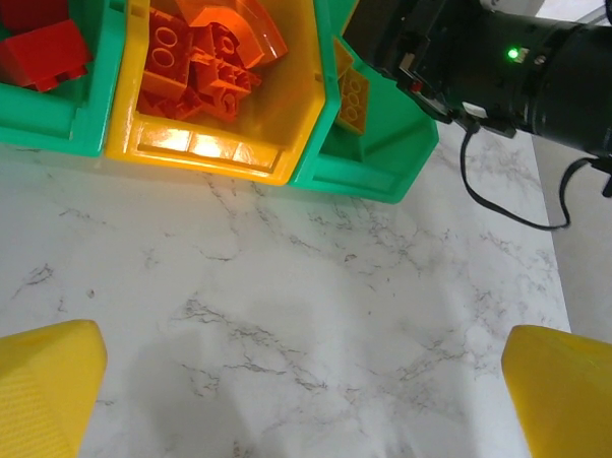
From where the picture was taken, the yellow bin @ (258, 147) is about 25.8 cm away.
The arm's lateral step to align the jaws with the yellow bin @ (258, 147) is 3.1 cm left.
